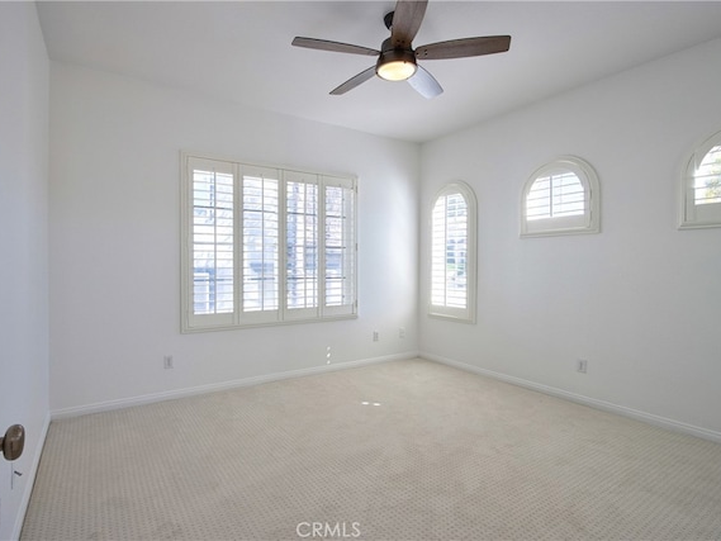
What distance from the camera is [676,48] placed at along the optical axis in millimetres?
2987

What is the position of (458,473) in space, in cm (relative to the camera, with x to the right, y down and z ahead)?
(59, 123, 237)

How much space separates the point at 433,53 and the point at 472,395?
2.93 m

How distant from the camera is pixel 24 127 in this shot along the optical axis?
2042 millimetres

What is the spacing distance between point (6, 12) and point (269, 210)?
2.48 metres

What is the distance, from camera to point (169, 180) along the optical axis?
3493mm

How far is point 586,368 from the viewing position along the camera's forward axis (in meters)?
3.59

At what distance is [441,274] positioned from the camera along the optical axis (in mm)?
4949

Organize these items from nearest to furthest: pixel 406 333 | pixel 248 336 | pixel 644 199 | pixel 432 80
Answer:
pixel 432 80, pixel 644 199, pixel 248 336, pixel 406 333

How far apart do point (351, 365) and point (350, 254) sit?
1340 mm

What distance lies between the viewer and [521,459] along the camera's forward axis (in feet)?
8.42

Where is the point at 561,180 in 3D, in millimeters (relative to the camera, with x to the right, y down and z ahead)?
(1905, -853, 3754)

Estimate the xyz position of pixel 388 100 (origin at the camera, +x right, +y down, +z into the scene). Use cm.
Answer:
(27, -166, 379)

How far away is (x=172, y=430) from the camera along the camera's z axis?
288cm

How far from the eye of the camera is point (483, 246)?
448 cm

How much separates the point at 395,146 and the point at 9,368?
4.43 m

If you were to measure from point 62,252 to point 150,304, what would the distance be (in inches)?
30.6

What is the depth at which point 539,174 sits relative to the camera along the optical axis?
3923 millimetres

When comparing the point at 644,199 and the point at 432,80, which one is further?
the point at 644,199

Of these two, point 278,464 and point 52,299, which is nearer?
point 278,464

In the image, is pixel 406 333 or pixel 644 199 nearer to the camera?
pixel 644 199

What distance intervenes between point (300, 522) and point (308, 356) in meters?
2.47

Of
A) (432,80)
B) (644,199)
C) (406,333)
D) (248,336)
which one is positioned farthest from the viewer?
(406,333)
